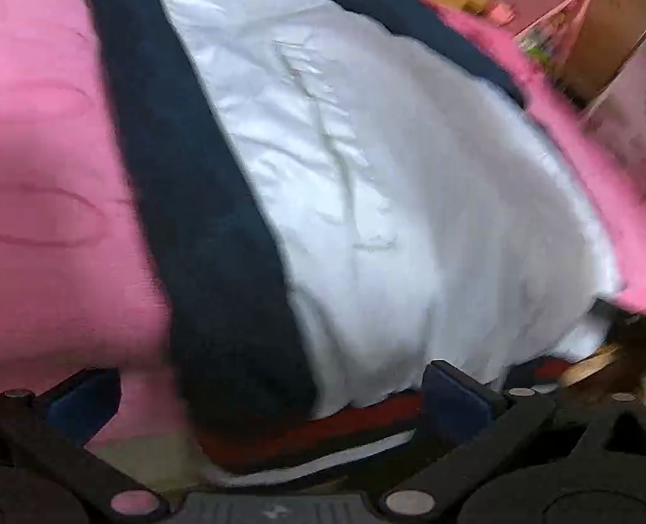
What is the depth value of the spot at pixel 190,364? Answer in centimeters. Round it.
Approximately 12 cm.

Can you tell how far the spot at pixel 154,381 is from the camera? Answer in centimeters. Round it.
Approximately 12 cm.

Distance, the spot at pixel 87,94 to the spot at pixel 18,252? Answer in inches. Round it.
Approximately 3 in.

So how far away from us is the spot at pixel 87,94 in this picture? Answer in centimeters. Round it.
Approximately 15 cm.

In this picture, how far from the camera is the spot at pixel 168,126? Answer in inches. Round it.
Approximately 6 in.

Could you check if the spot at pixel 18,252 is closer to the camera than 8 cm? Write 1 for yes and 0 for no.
0

